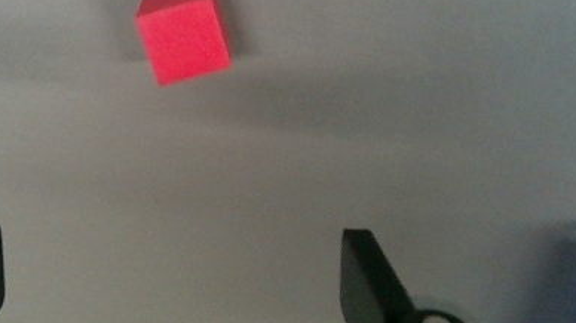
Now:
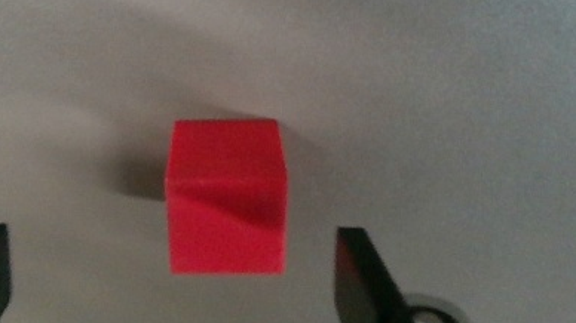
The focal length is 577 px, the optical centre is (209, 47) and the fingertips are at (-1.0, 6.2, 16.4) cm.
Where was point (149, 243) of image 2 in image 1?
[138, 96]
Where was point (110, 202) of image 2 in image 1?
[101, 76]
